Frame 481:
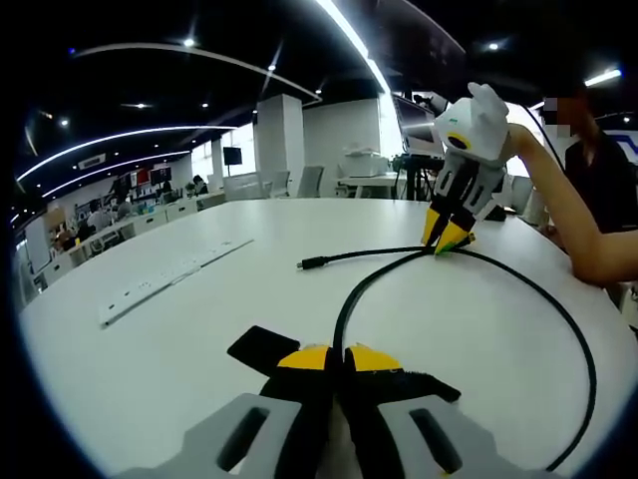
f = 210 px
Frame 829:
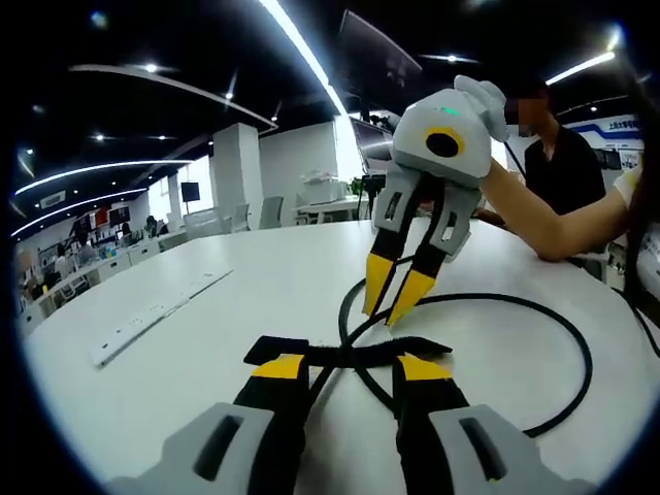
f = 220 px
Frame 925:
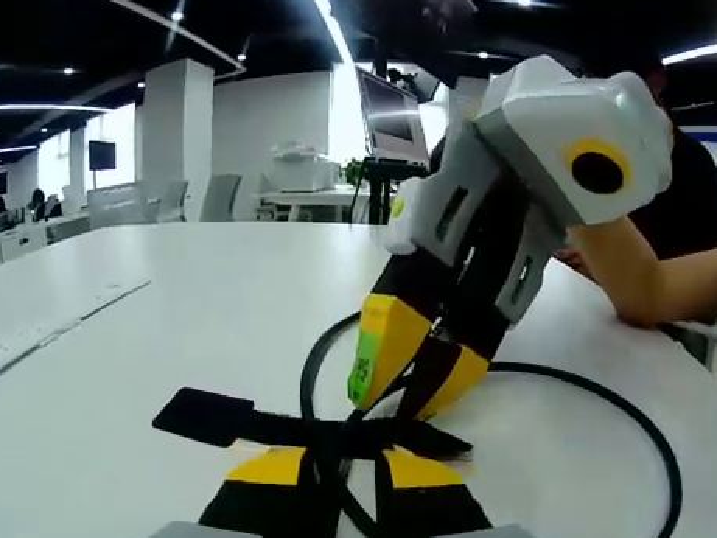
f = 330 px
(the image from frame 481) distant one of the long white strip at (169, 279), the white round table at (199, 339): the long white strip
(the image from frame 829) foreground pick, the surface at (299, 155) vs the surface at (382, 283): the surface at (382, 283)
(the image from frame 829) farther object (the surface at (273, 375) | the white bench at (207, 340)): the white bench at (207, 340)
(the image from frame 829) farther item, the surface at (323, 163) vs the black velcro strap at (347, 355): the surface at (323, 163)
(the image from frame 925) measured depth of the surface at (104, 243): 23 inches
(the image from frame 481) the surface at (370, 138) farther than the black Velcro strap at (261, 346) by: 157 inches
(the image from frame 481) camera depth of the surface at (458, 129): 6 inches
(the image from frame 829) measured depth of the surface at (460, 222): 6 inches
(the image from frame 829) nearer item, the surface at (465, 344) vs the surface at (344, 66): the surface at (465, 344)
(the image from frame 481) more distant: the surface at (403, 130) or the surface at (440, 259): the surface at (403, 130)
